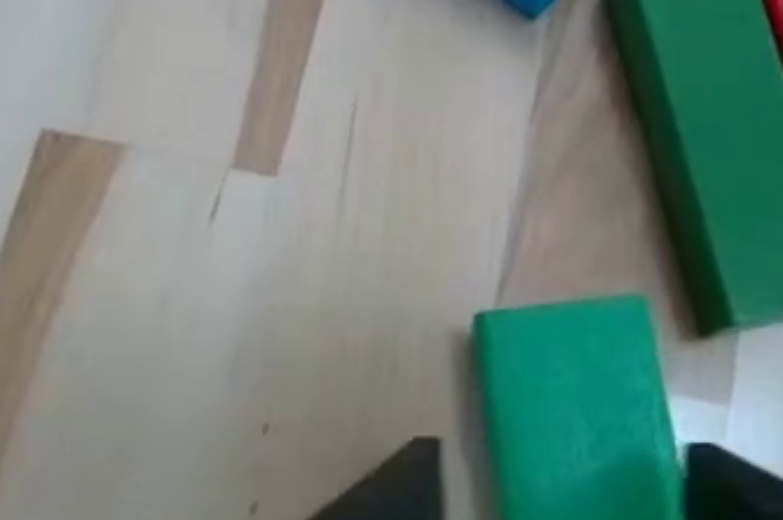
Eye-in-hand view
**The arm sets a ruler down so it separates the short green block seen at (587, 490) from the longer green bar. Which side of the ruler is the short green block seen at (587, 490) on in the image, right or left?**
left

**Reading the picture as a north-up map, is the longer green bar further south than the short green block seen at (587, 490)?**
no

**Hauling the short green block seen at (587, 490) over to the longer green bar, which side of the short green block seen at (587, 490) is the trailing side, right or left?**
left

